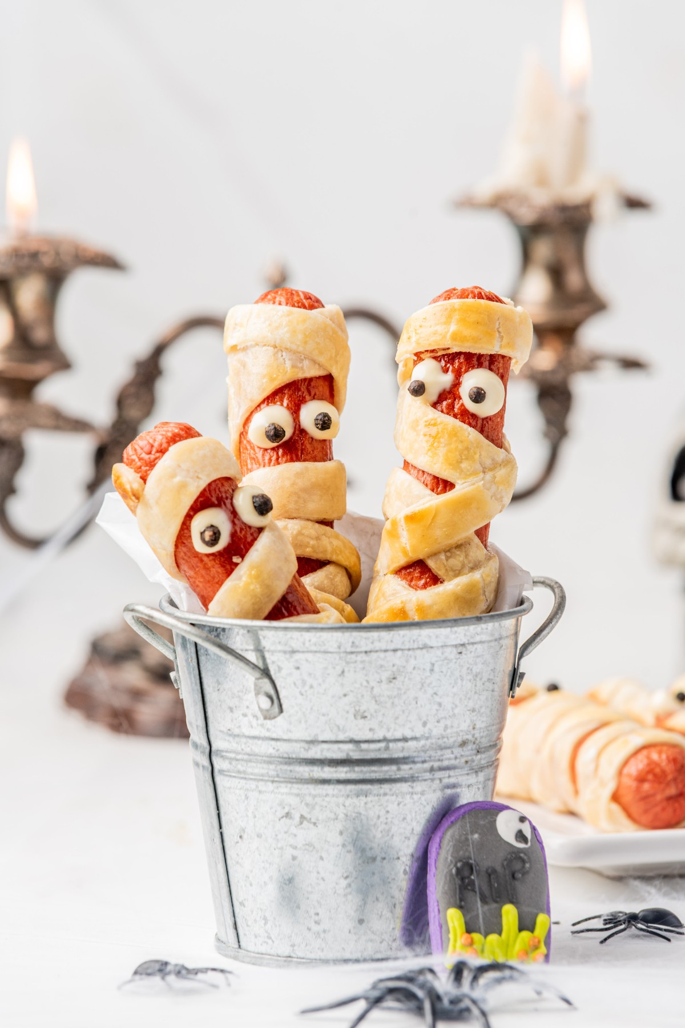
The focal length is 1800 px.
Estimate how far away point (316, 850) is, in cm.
50.9
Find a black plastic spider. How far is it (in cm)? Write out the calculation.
Position in the image: (173, 972)
Edges: (122, 982), (230, 974)
Apparent span = √((230 − 122)² + (982 − 974)²) = 108 px
Actual span ≈ 3.0 cm
Distance = focal length × actual span / apparent span = 1800 × 3.0 / 108 = 50.0 cm
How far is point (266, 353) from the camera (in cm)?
53.0
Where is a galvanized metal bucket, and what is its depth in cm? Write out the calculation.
Position in the image: (337, 766)
Edges: (235, 954), (537, 578)
Apparent span = √((537 − 235)² + (954 − 578)²) = 482 px
Actual span ≈ 13.7 cm
Distance = focal length × actual span / apparent span = 1800 × 13.7 / 482 = 51.2 cm
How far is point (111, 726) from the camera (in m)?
0.808
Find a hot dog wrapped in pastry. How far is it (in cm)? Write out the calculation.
Position in the image: (449, 457)
Edges: (424, 617), (474, 287)
Apparent span = √((474 − 424)² + (617 − 287)²) = 334 px
Actual span ≈ 9.6 cm
Distance = focal length × actual span / apparent span = 1800 × 9.6 / 334 = 51.7 cm
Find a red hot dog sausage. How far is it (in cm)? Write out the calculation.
Position in the image: (291, 404)
Edges: (291, 289), (298, 573)
Apparent span = √((298 − 291)² + (573 − 289)²) = 284 px
Actual span ≈ 8.5 cm
Distance = focal length × actual span / apparent span = 1800 × 8.5 / 284 = 53.9 cm
